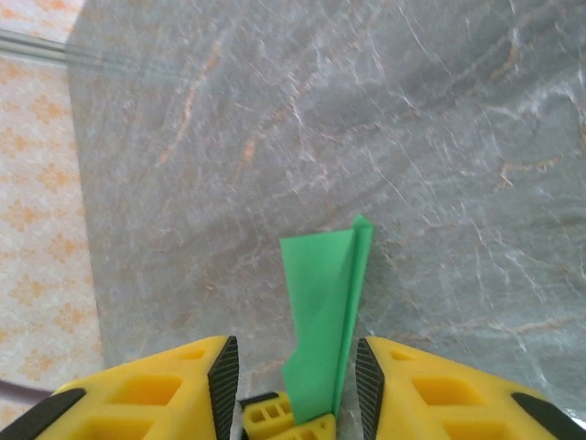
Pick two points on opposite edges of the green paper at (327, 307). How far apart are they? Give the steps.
Real size ≈ 12.6 cm
Endpoints: (326, 232), (329, 412)
Size in pixels = sqrt((329 - 326)^2 + (412 - 232)^2) = 180 px
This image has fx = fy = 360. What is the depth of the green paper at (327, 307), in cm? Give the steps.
Distance from the camera = focal length * real size / size in pixels = 360 * 12.6 / 180 = 25.2 cm
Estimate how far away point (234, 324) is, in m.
0.334
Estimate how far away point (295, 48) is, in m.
0.248
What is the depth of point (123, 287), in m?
0.560
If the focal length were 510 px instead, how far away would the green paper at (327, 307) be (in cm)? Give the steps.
Distance from the camera = focal length * real size / size in pixels = 510 * 12.6 / 180 = 35.7 cm
